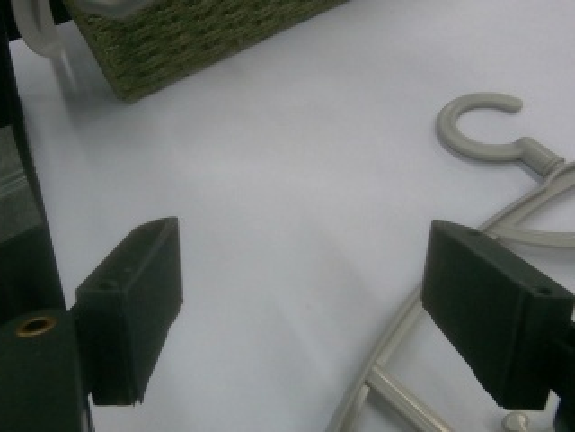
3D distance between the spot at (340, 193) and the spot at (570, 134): 14.9 cm
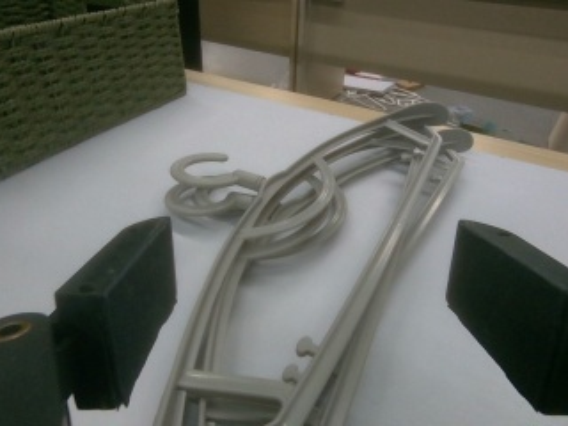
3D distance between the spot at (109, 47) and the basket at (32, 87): 9.5 cm
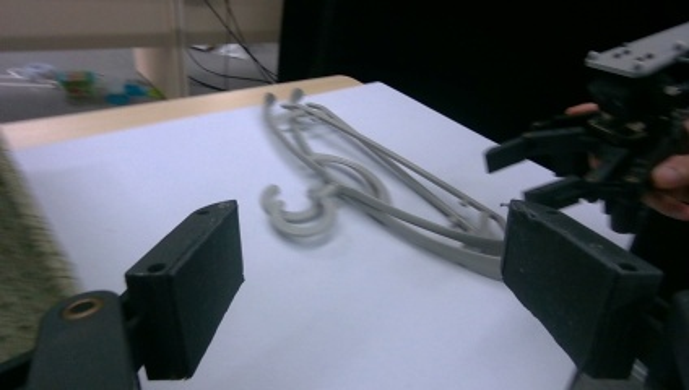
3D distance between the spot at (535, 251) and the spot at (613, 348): 2.5 cm
